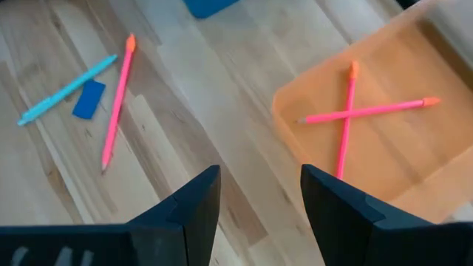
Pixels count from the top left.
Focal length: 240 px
**Question:** How far is it, along the gripper's heading, from the fingertips to the orange bin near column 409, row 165? Reply in plain English.
**Answer:** 16.6cm more.

**Question:** distance from camera to the light blue stick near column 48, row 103? Reply in plain English.
**Answer:** Maybe 30.0cm.

**Question:** vertical gripper-frame offset to the pink pencil near column 130, row 41? Reply in plain English.
**Answer:** You need 6.0cm up.

**Question:** how much to move the arm left or right and up or down so it lines up with the blue eraser near column 94, row 88
Reply in plain English.
**Answer:** Translate 20.1cm left and 0.3cm up.

**Question:** What is the depth value of the pink pencil near column 130, row 41? Reply in plain English.
**Answer:** Roughly 31.4cm.

**Question:** I need to line up with the pink pencil near column 130, row 41. How far sideways? Reply in plain English.
**Answer:** Approximately 15.8cm left.

**Question:** Gripper needs to go left or right to reach the light blue stick? Reply in plain English.
**Answer:** I'd say left.

